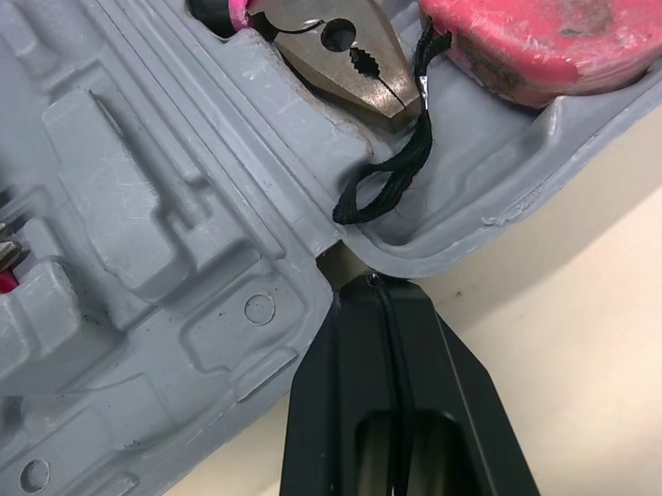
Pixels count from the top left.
- Tell me the distance from the viewpoint to the spot at pixel [51, 441]. (Unit: metres) Leave out the unit.
= 0.101
- Out of the spot at pixel [596, 368] and the spot at pixel [465, 354], which one is the farther away?
= spot at pixel [596, 368]
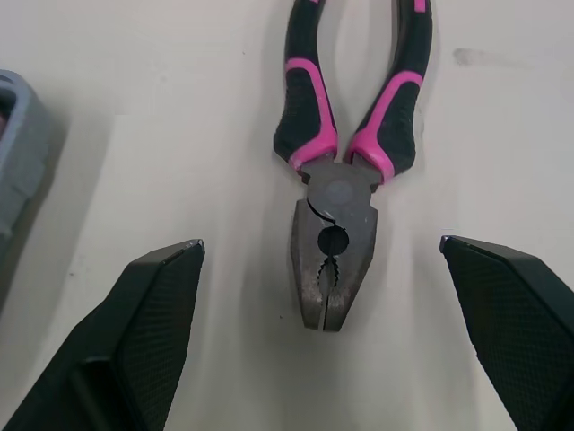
- Tell me the distance from the viewpoint to the spot at pixel [413, 94]. (Unit: metres) Leave out the unit.
= 0.130
- Out of the spot at pixel [343, 66] and the spot at pixel [287, 103], which one is the farther away?
= spot at pixel [343, 66]
